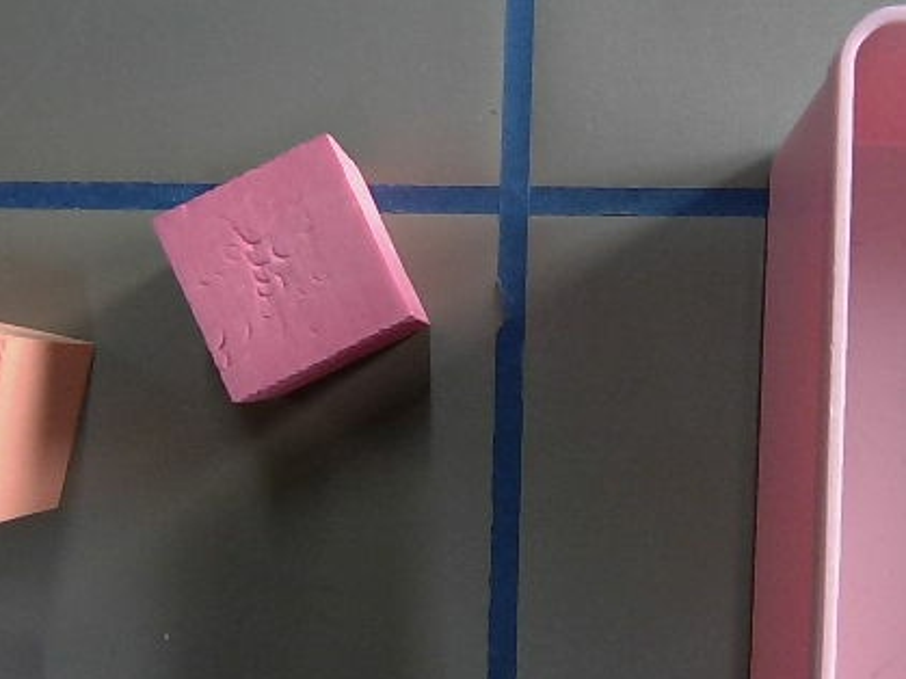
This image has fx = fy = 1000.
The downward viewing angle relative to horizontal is 86 degrees.
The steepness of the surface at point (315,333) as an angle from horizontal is 1 degree.
